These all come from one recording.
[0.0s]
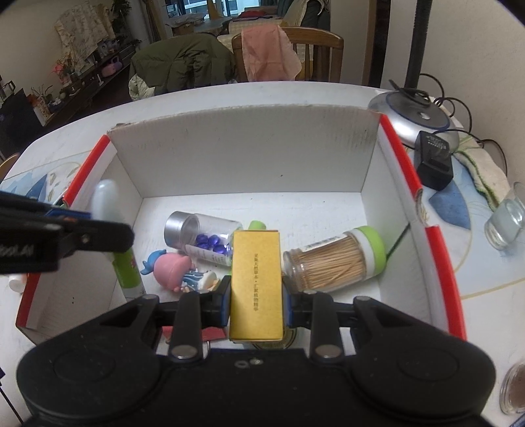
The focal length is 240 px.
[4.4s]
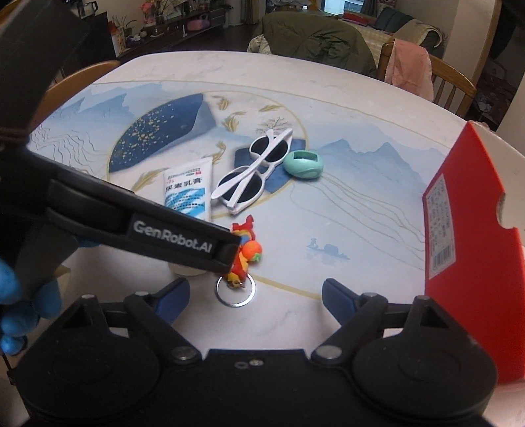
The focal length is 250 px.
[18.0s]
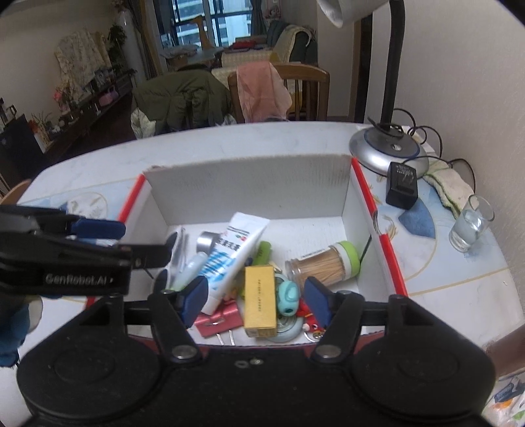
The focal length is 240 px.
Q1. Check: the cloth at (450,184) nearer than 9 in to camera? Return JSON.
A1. {"result": false}

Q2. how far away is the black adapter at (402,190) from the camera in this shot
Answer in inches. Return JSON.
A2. {"result_in": 13.2}

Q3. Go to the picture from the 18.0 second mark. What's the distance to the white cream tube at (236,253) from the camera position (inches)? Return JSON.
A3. {"result_in": 10.1}

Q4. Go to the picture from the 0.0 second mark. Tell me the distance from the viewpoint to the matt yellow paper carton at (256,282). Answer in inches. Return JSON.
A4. {"result_in": 5.1}

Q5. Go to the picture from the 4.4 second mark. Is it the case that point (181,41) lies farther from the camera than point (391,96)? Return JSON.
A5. {"result": true}

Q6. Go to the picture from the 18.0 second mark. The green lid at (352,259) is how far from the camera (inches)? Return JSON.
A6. {"result_in": 10.2}

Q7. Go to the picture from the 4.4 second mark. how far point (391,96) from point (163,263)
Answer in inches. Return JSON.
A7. {"result_in": 18.1}

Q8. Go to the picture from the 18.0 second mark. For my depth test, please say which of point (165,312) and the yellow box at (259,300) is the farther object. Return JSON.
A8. {"result": "yellow box at (259,300)"}

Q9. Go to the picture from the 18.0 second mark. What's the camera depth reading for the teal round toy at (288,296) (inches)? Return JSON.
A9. {"result_in": 9.1}

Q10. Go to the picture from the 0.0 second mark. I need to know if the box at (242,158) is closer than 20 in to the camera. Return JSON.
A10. {"result": true}

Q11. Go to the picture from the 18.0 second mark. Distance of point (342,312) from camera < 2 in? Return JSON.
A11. {"result": false}

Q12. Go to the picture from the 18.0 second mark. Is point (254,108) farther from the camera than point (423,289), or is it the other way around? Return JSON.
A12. {"result": "point (254,108)"}

